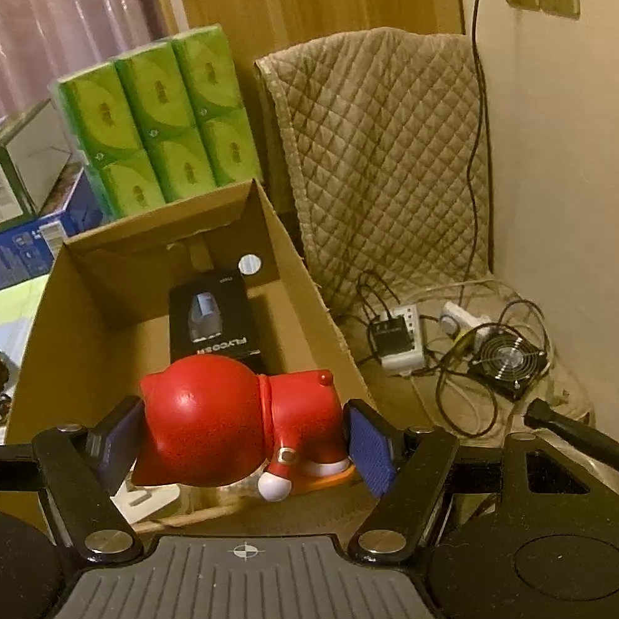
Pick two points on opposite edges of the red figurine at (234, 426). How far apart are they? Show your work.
Physical size ≈ 5.6 cm
Edge pixels: (145, 416), (343, 439)
Apparent size = √((343 − 145)² + (439 − 416)²) = 199 px
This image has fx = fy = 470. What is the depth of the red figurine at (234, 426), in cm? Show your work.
Distance = focal length × physical size / apparent size = 470 × 5.6 / 199 = 13.2 cm
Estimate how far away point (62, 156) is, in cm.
78.0
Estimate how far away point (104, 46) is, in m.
1.349
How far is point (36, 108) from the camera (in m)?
0.706
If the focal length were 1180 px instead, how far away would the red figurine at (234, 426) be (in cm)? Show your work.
Distance = focal length × physical size / apparent size = 1180 × 5.6 / 199 = 33.2 cm
